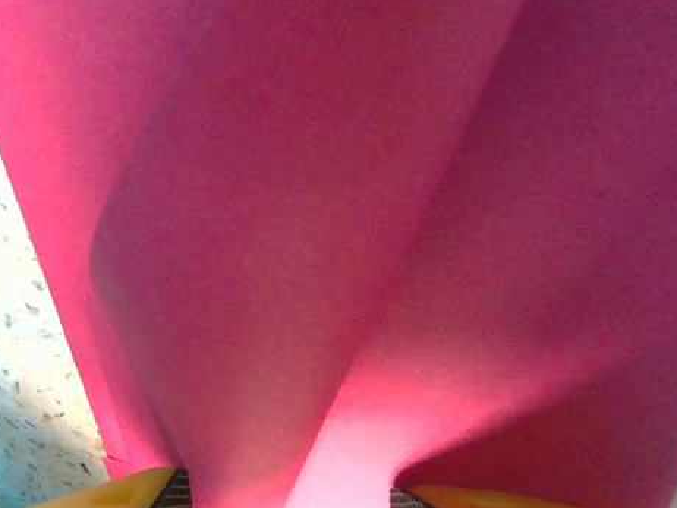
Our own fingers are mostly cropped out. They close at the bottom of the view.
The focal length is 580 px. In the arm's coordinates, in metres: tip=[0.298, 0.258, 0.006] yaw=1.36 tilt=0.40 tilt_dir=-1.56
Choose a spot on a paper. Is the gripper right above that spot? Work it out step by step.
Paper: at (309, 218)
Where the gripper would land: (309, 486)
Gap right in the image ≈ 0.001 m
Gap up in the image ≈ 0.049 m
Image right, in the arm's axes = (cos(yaw), sin(yaw)) = (cos(1.36), sin(1.36)) = (0.209, 0.978)
Image up, in the arm's axes = (-sin(yaw), cos(yaw)) = (-0.978, 0.209)
Move = gap right × image right + gap up × image up = 0.001 × (0.209, 0.978) + 0.049 × (-0.978, 0.209) = (-0.048, 0.011) m
New position = tip + move = (0.298, 0.258) + (-0.048, 0.011) = (0.250, 0.269) m
Length of the move = √((-0.048)² + 0.011²) = 0.049 m
Lined up (within 0.02 m)? 0.049 ≥ 0.02, so no
